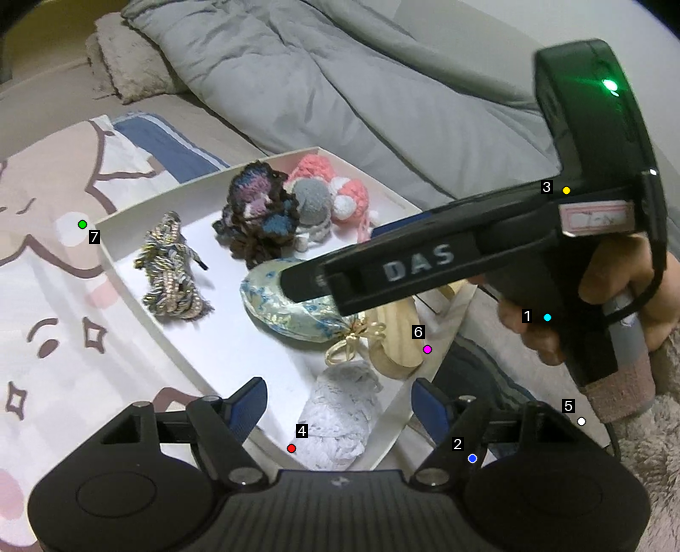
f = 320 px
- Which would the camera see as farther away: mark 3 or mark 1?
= mark 1
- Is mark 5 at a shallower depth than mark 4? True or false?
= False.
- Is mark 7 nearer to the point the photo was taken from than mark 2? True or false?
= False.
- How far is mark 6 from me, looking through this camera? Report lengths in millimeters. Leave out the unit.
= 279
